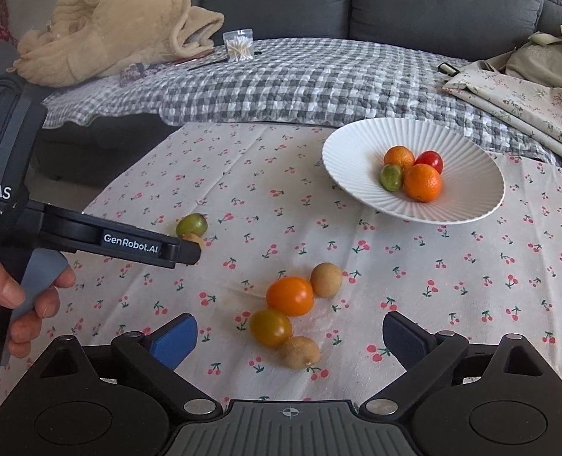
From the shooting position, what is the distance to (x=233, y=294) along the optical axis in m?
0.271

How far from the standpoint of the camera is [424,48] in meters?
0.710

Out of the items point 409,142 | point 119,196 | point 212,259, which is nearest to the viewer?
point 212,259

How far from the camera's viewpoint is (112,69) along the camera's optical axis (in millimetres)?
976

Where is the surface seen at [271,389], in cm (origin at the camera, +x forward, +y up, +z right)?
(20.2, -11.6, -0.8)

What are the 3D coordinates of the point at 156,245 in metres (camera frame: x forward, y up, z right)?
(0.187, -0.011, -0.079)

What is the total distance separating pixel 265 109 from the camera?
20.02 inches

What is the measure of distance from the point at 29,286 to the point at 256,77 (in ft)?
1.692

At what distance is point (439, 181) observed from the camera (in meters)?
0.296

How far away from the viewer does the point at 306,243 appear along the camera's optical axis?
0.301 metres

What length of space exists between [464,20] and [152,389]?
97.7 centimetres

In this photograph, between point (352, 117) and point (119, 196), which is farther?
point (352, 117)

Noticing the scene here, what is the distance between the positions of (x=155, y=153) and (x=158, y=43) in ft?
2.246

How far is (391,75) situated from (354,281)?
1.390 feet

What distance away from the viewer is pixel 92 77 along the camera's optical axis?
39.24 inches

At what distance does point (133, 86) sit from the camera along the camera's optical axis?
743 mm

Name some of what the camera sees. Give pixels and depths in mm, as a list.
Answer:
- white ribbed bowl [470, 200]: 285 mm
- red tomato [429, 161]: 325 mm

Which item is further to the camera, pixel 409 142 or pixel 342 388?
pixel 409 142
